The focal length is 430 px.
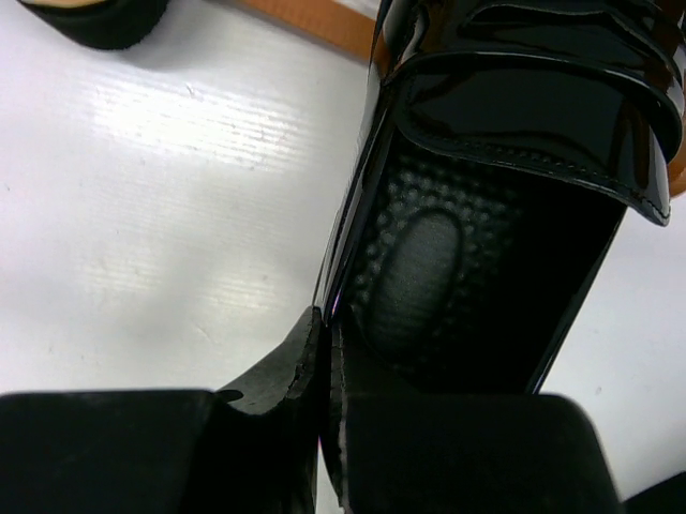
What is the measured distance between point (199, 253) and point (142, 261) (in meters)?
0.039

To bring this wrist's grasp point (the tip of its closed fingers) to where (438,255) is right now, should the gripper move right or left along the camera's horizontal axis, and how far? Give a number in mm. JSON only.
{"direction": "right", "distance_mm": 44}

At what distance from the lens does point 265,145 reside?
0.259 m

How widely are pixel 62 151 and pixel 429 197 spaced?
22.9cm

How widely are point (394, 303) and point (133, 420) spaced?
0.149m

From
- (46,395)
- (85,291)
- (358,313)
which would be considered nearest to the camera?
(46,395)

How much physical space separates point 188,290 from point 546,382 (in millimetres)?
255

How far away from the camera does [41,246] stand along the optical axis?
0.887 ft

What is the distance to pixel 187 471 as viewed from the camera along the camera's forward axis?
3.1cm

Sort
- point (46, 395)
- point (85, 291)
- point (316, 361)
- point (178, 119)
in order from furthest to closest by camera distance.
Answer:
point (85, 291) > point (178, 119) > point (316, 361) > point (46, 395)

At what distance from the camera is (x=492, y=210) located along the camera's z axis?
0.566 feet

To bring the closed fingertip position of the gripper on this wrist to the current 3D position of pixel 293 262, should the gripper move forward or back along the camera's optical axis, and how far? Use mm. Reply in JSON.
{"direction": "forward", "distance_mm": 126}

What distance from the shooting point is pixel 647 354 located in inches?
11.56

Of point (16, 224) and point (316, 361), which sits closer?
point (316, 361)

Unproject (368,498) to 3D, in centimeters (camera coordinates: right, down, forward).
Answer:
(0.2, 1.7, 2.9)

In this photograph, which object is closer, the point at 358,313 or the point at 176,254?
the point at 358,313

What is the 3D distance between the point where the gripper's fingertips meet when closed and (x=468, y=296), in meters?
0.063

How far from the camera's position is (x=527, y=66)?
0.109m

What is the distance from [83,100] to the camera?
25.1 centimetres

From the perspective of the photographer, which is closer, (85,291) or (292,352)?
(292,352)

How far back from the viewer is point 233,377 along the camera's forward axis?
29.3 centimetres

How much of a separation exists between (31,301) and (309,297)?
7.28 inches

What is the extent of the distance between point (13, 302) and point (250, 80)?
21.4cm

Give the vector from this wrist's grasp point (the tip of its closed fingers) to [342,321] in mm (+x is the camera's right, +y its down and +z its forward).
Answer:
(4, -1, -26)

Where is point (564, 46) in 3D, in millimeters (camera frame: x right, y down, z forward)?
(57, -55, 109)

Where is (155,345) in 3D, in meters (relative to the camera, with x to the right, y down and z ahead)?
(-0.129, 0.058, 0.287)

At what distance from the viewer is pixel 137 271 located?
0.275 meters
